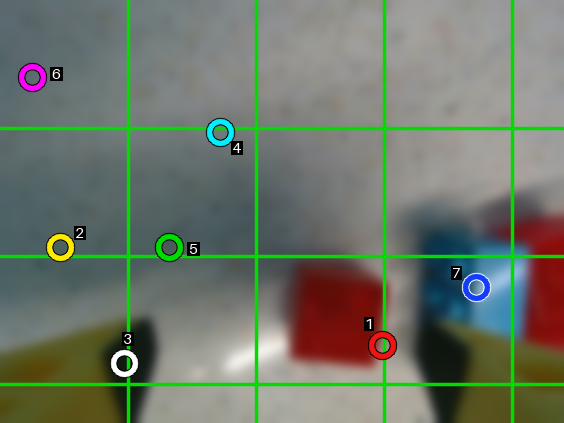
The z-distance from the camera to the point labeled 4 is 13.5 cm.
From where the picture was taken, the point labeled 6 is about 12.8 cm away.
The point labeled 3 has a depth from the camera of 7.7 cm.
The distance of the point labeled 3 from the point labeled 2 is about 8.0 cm.
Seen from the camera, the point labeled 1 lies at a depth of 14.8 cm.
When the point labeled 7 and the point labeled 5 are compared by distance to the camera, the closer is the point labeled 7.
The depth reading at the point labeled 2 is 13.5 cm.
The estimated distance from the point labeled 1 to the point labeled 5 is 9.9 cm.
